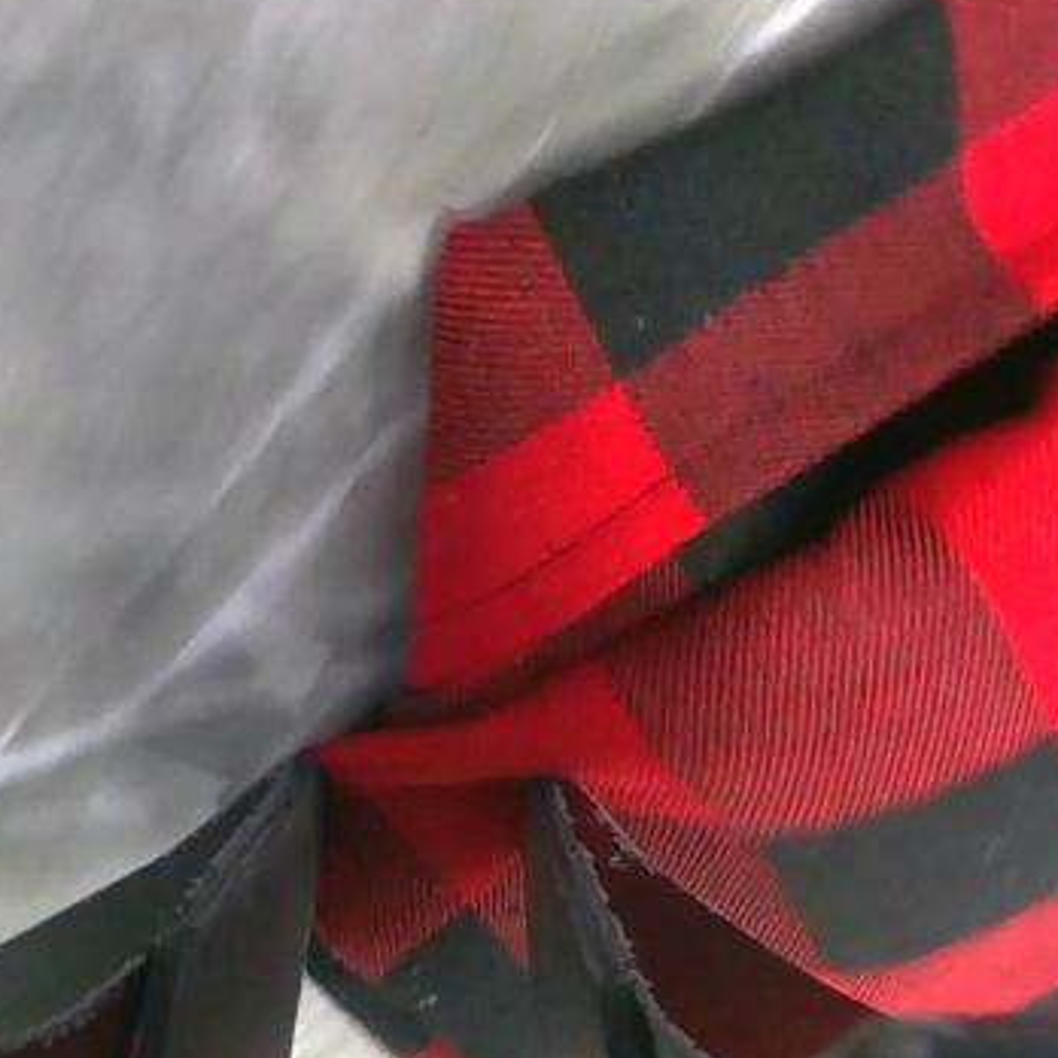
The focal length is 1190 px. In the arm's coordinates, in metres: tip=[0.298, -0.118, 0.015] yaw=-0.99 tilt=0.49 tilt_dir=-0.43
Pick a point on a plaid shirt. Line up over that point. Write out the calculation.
Plaid shirt: pixel (928, 521)
Spot straight below the gripper: (413, 784)
Gap right in the picture ≈ 0.052 m
Gap up in the picture ≈ 0.038 m
Picture right, in the arm's axes = (cos(yaw), sin(yaw)) = (cos(-0.99), sin(-0.99)) = (0.549, -0.836)
Picture up, in the arm's axes = (-sin(yaw), cos(yaw)) = (0.836, 0.549)
Move = gap right × picture right + gap up × picture up = 0.052 × (0.549, -0.836) + 0.038 × (0.836, 0.549) = (0.060, -0.023) m
Target = tip + move = (0.298, -0.118) + (0.060, -0.023) = (0.358, -0.141) m
Distance to move = √(0.060² + (-0.023)²) = 0.064 m
Lined up before moving (within 0.02 m)? 0.064 ≥ 0.02, so no
